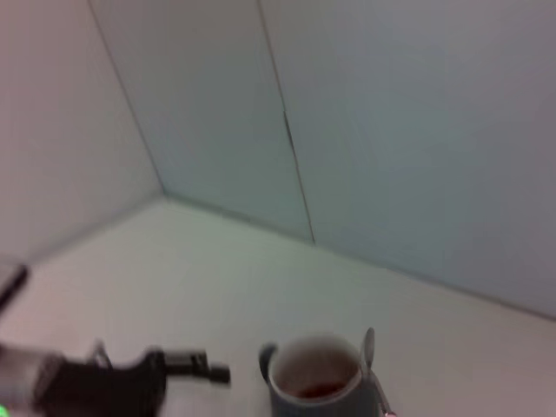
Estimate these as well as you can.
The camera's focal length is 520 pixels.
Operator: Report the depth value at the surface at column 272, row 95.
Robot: 64.8cm
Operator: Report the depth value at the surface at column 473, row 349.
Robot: 52.1cm
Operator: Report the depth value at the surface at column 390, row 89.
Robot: 51.8cm
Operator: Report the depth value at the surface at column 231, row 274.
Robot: 70.6cm
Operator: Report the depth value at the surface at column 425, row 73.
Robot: 47.7cm
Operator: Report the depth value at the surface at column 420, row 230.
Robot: 59.6cm
